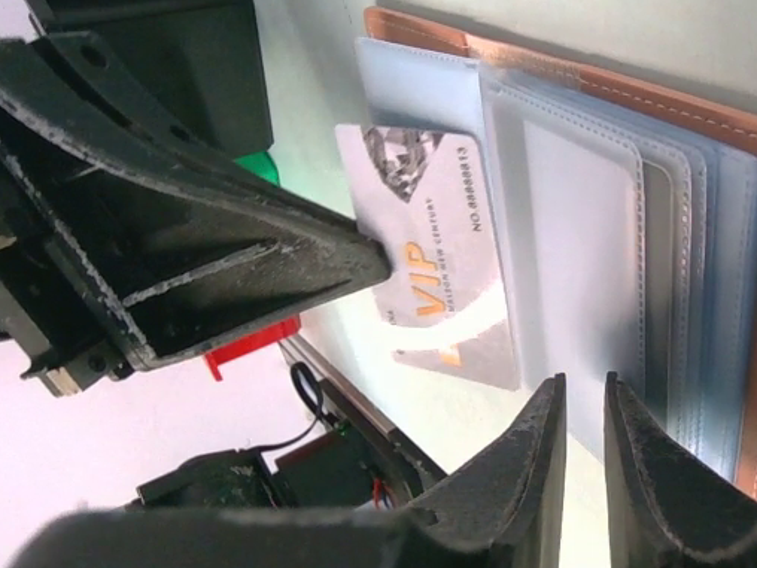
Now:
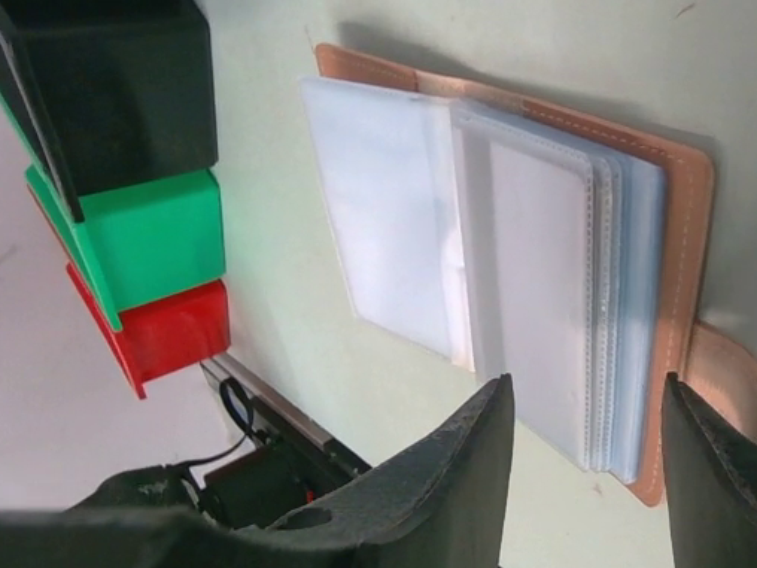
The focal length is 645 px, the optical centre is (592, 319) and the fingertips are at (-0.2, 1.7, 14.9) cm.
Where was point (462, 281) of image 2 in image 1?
[503, 274]
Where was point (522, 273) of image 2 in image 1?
[564, 275]
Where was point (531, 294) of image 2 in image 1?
[575, 300]
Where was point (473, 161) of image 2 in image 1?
[504, 141]
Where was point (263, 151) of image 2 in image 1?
[315, 131]
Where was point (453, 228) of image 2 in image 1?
[495, 215]
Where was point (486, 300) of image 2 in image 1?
[526, 302]
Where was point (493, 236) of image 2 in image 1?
[533, 227]
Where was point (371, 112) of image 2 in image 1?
[426, 78]
